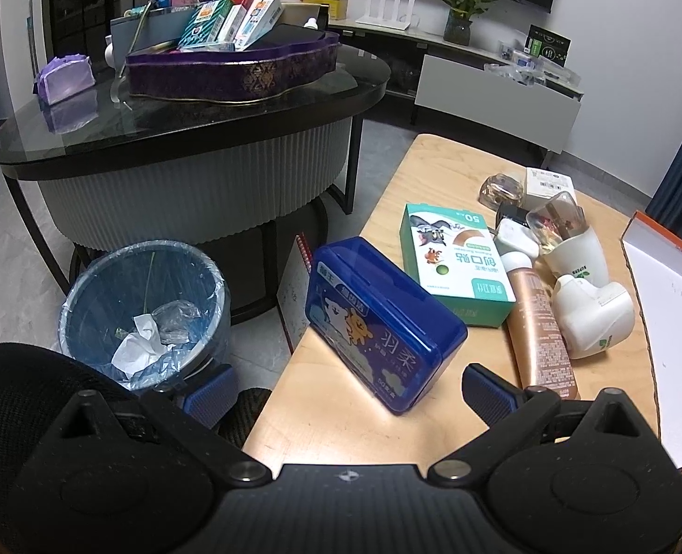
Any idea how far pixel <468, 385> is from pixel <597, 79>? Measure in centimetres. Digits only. 183.8
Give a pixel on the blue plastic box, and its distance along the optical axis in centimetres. <383, 322>, 17.7 cm
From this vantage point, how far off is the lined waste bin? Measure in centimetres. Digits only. 47.6
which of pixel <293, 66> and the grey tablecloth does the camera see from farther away no grey tablecloth in view
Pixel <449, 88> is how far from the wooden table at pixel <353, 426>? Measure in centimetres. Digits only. 125.5
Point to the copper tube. <539, 328>
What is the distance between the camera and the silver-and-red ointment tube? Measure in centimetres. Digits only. silver-and-red ointment tube not found
